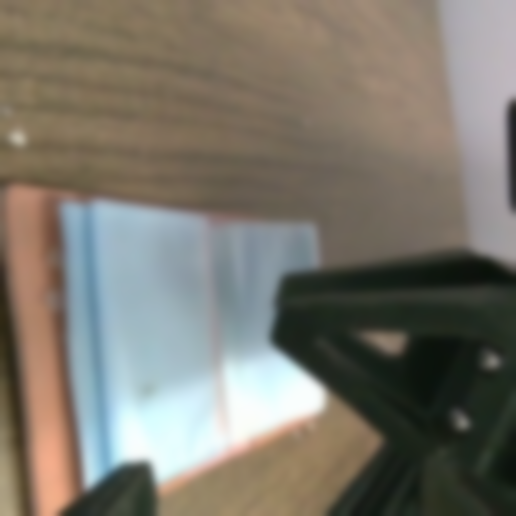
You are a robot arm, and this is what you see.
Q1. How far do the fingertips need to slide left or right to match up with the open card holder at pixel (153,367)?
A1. left 4.6 centimeters

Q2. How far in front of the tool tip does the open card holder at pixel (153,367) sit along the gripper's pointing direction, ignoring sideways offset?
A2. around 7.5 centimeters

